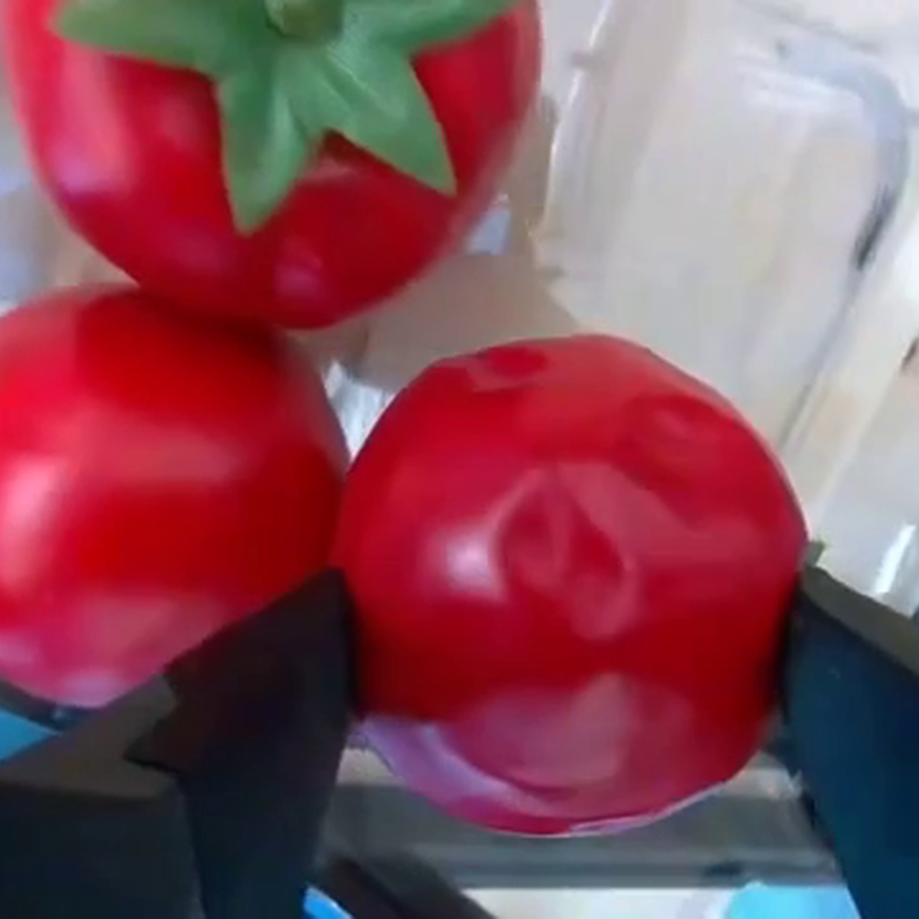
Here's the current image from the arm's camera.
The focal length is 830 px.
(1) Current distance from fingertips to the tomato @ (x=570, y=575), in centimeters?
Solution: About 2.5 centimeters.
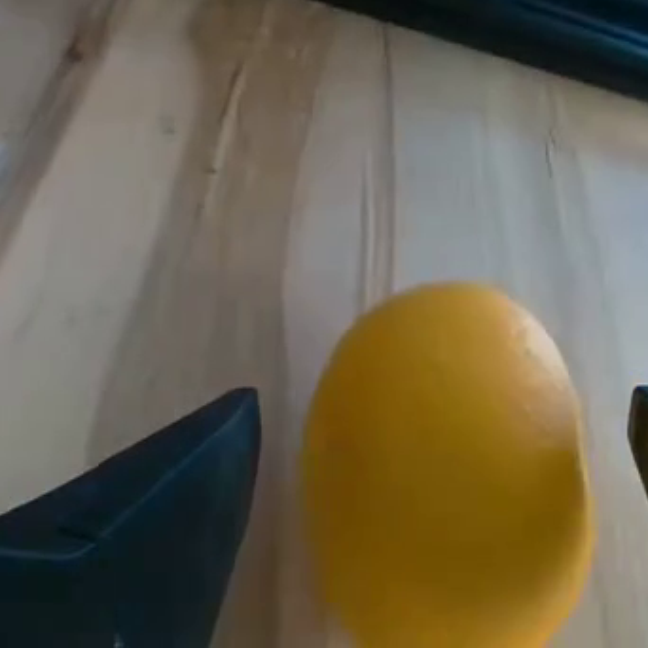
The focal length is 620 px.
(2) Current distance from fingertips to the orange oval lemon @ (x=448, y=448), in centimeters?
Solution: About 0.9 centimeters.
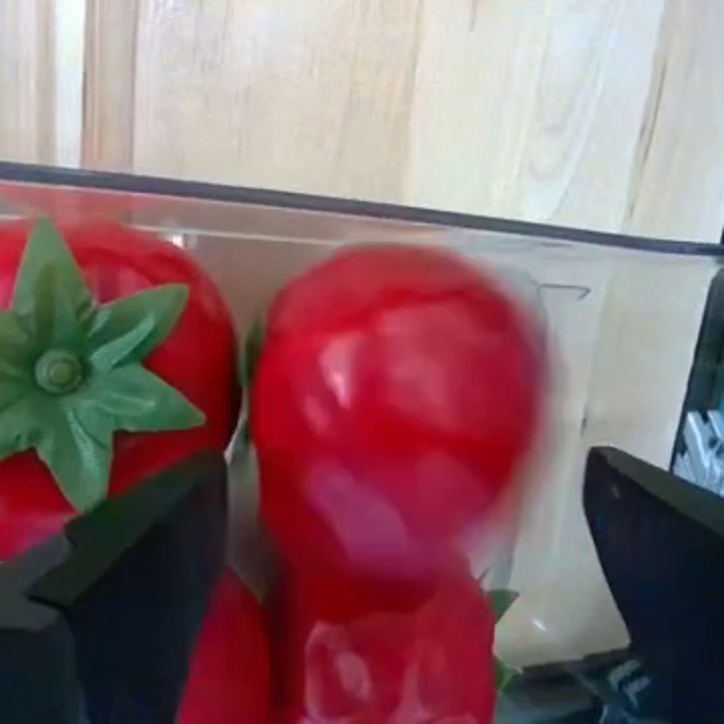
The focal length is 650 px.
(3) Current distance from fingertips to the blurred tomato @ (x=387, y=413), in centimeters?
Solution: About 1.8 centimeters.
